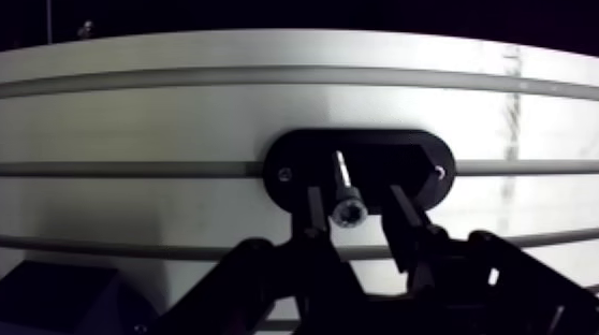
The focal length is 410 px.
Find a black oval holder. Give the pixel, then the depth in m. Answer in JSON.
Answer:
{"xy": [415, 159], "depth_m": 0.213}

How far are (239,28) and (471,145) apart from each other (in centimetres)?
14.4

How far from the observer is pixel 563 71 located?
0.704 feet

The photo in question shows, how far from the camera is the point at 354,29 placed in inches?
8.11

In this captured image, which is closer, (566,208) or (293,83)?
(293,83)

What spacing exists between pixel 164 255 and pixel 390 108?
0.506 ft

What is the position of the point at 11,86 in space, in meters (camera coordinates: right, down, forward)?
(-0.175, -0.050, 0.203)

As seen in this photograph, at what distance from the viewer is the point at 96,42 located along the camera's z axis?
0.652ft

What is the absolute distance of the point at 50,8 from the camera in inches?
7.58

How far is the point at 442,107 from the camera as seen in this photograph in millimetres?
216

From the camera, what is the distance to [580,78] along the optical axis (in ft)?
0.709

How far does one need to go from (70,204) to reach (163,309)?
0.286ft

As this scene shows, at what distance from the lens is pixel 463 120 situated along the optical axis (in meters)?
0.218

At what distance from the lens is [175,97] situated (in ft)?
0.683

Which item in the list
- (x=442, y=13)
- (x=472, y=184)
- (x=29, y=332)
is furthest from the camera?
(x=472, y=184)

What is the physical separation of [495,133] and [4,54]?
29.7 cm

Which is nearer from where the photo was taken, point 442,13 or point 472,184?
point 442,13

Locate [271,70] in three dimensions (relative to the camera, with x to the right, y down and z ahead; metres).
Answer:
(-0.015, -0.051, 0.212)
